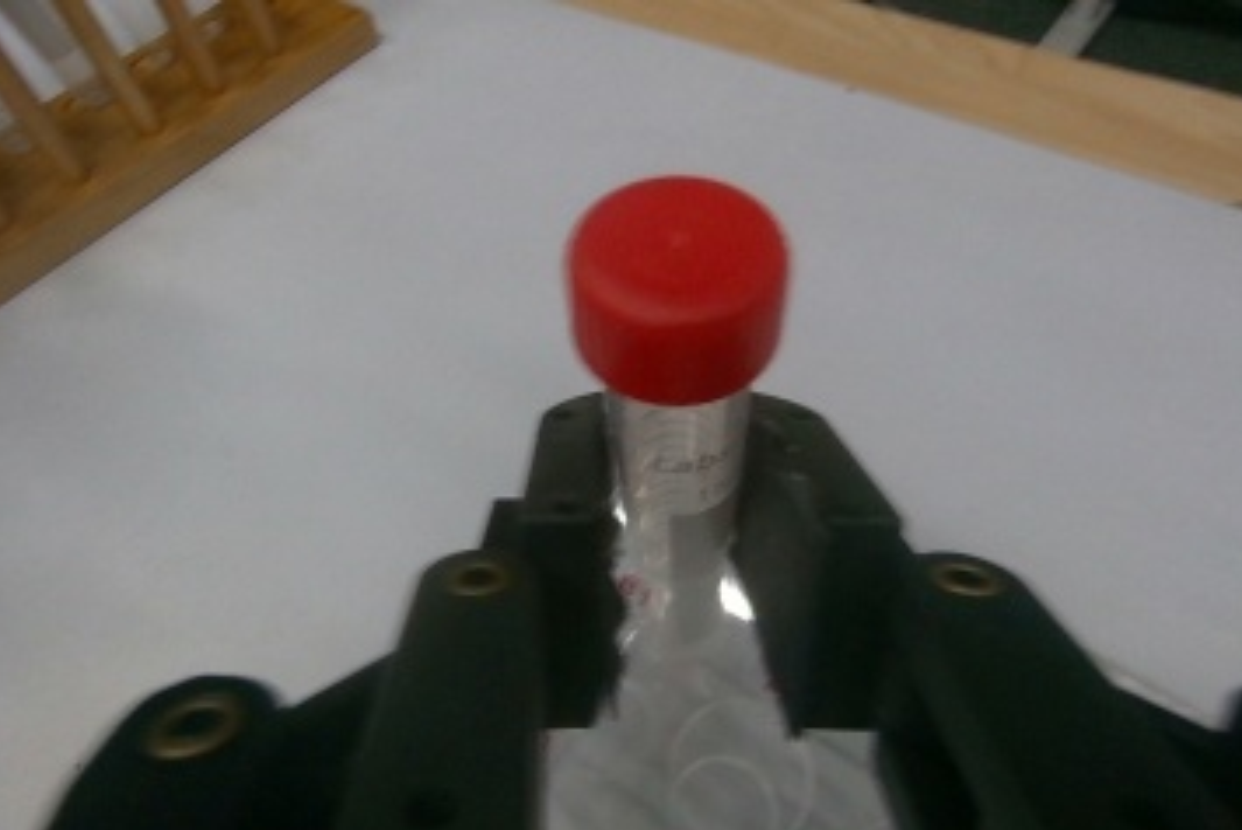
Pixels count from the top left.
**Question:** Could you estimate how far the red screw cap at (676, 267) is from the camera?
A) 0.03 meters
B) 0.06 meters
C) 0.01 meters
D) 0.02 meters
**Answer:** B)

